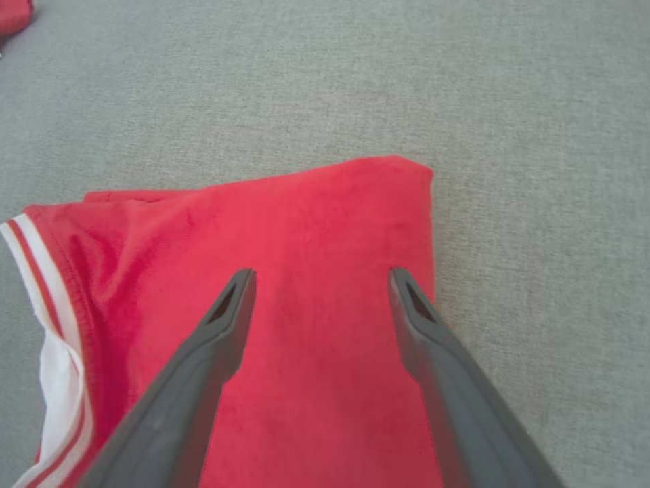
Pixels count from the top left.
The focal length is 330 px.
As the crow flies, the surface at <500, 175> to the surface at <84, 122> is 27.7 centimetres.
As the crow flies, the surface at <24, 103> to the surface at <637, 137> is 42.1 centimetres.
As the crow flies, the surface at <596, 468> to the surface at <177, 419> is 16.1 centimetres.
Checking the surface at <24, 103> against the surface at <430, 346>, the farther from the camera turns out to be the surface at <24, 103>.
The camera sees the surface at <596, 468> at a depth of 12.5 centimetres.
Seen from the camera, the surface at <177, 419> lies at a depth of 6.1 centimetres.
The distance from the camera to the surface at <637, 137> is 15.1 centimetres.
Measured from the camera, the surface at <84, 122> is 23.8 centimetres away.
